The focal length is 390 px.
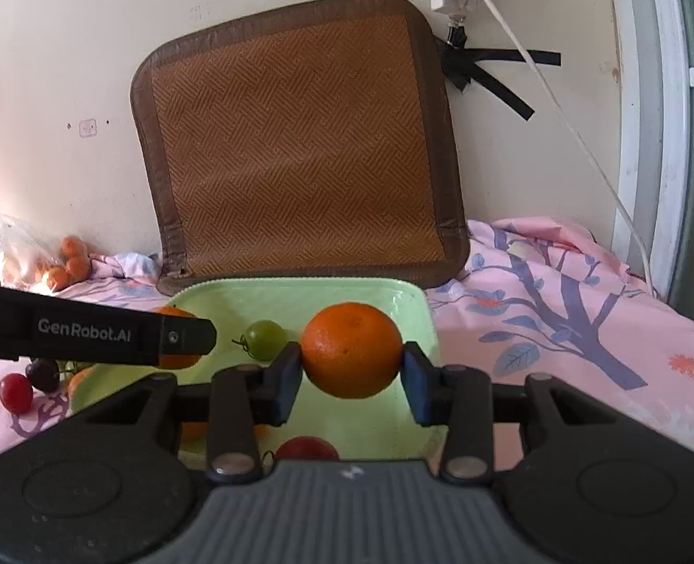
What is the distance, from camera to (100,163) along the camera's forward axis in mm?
450

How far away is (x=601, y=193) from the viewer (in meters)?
0.45

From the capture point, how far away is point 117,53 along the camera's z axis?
1.284 ft

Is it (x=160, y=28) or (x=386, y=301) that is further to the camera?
(x=160, y=28)

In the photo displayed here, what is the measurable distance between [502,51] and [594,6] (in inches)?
6.75

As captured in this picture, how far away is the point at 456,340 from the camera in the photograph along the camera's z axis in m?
0.28

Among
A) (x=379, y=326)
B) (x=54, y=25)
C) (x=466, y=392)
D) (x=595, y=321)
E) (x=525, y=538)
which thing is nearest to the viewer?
(x=525, y=538)

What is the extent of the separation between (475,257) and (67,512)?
42.0cm

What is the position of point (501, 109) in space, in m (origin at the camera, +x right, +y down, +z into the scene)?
(0.185, -0.203, 0.415)

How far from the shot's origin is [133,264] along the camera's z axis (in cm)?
46.1

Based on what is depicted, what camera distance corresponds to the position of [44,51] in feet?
1.25

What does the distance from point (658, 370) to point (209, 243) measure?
48.2 cm

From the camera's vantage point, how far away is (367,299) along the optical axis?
0.854ft

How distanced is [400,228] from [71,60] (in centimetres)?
51.8

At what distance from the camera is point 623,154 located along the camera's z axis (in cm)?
41.3

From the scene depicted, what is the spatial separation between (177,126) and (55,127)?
22.4 cm

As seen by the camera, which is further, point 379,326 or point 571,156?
point 571,156

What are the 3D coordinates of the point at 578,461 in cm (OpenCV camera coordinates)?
(3.9, 3.1, 5.4)

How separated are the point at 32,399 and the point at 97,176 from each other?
1.192 ft

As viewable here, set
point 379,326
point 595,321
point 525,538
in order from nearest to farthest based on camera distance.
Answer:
point 525,538 → point 379,326 → point 595,321

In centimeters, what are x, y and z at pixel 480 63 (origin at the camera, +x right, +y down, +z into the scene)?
(15.7, -25.4, 39.5)

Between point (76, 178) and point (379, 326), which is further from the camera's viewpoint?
point (76, 178)

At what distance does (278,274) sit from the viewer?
41.2 centimetres
